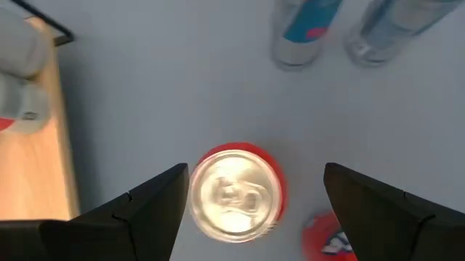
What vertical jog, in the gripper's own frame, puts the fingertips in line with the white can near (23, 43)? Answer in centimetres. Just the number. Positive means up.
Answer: 6.0
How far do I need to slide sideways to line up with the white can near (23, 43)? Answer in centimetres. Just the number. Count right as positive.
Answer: -21.6
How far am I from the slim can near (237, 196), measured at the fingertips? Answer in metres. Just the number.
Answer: 0.032
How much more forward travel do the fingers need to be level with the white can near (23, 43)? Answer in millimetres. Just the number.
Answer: 146
